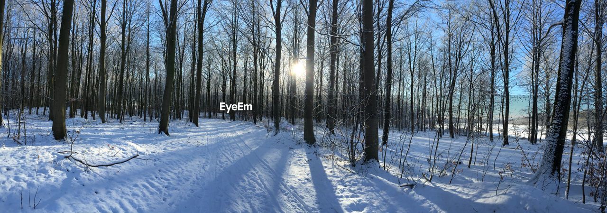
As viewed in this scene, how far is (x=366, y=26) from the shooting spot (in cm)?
627

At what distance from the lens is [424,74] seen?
1185 inches

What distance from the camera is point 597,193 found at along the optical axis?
4.11m

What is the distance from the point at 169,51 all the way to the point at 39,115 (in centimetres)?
2515

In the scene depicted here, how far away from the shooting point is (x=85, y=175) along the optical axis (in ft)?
13.3

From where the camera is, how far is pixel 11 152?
4.66 metres

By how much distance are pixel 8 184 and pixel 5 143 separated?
373 centimetres

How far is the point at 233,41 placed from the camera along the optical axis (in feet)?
76.0

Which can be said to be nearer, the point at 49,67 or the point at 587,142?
the point at 587,142

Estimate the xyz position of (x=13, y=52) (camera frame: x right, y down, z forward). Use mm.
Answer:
(-32194, -5949, 25734)

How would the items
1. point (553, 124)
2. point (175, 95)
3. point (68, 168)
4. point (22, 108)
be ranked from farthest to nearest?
point (175, 95) → point (22, 108) → point (553, 124) → point (68, 168)

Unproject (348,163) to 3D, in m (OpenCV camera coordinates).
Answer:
(1.29, 1.64, 6.66)

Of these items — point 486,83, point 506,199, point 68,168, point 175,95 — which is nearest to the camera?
point 506,199

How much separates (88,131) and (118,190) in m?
7.63

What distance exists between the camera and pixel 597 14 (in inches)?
358

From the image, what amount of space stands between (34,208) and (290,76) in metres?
26.8

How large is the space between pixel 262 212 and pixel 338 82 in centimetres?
1861

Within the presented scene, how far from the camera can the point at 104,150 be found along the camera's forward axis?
570 centimetres

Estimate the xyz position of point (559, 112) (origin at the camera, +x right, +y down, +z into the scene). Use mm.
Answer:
(6056, 146, 5477)

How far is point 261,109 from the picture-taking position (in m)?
24.9

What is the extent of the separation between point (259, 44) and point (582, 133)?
18805 mm

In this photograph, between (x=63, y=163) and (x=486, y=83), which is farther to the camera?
(x=486, y=83)

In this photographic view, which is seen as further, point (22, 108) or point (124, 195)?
point (22, 108)
